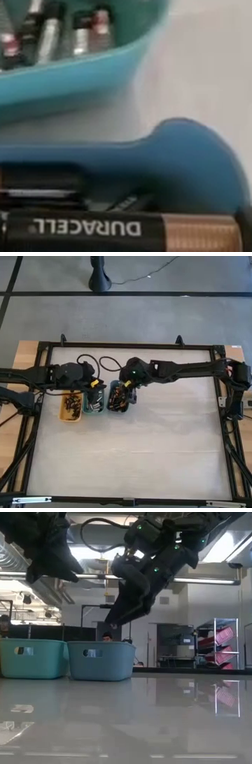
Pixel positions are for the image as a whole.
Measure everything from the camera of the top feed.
[request] What distance is the point at [97, 85] from the camera at? A rough figure will do.
[reply] In camera coordinates, the point at [97, 85] has a depth of 198 millimeters.
[request] Which is nearer in depth, the point at [79, 177] or the point at [66, 214]?
[reply] Between the point at [79, 177] and the point at [66, 214], the one that comes first in depth is the point at [66, 214].
[request] How far into the scene is the point at [181, 64], counting from the camera? A rough figure will do.
[reply] The depth at the point at [181, 64] is 258 millimeters.
[request] For this image, determine the depth of the point at [251, 236]. A rough figure will do.
[reply] From the lens, the point at [251, 236] is about 94 millimeters away.
[request] How distant is the point at [97, 85] from the point at [251, 236]? A rough figure will do.
[reply] A string stretched from the point at [251, 236] to the point at [97, 85] would measure 116 millimeters.
[request] I want to know how far the point at [169, 69] is from the camera. A rough figure will do.
[reply] The point at [169, 69] is at a depth of 256 millimeters.
[request] Depth of the point at [76, 161] from the viewer? A rough figure will do.
[reply] The picture puts the point at [76, 161] at a depth of 194 millimeters.
